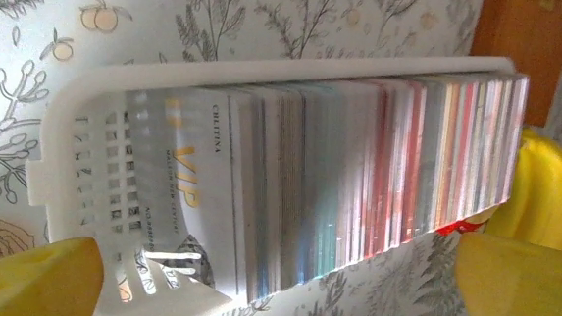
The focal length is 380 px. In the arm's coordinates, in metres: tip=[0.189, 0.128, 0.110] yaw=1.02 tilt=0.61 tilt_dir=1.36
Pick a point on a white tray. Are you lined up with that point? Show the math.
White tray: pixel (93, 117)
Going straight down, the gripper lands at: (182, 166)
Offset right in the picture ≈ -0.025 m
Offset up in the picture ≈ 0.016 m
Picture right, in the arm's axes = (cos(yaw), sin(yaw)) = (cos(1.02), sin(1.02)) = (0.523, 0.852)
Picture up, in the arm's axes = (-sin(yaw), cos(yaw)) = (-0.852, 0.523)
Move = offset right · picture right + offset up · picture up = -0.025 · (0.523, 0.852) + 0.016 · (-0.852, 0.523) = (-0.027, -0.013) m
New position = tip + move = (0.189, 0.128) + (-0.027, -0.013) = (0.162, 0.115) m
Distance to move = √((-0.027)² + (-0.013)²) = 0.030 m
Lined up (within 0.02 m)? 0.030 ≥ 0.02, so no
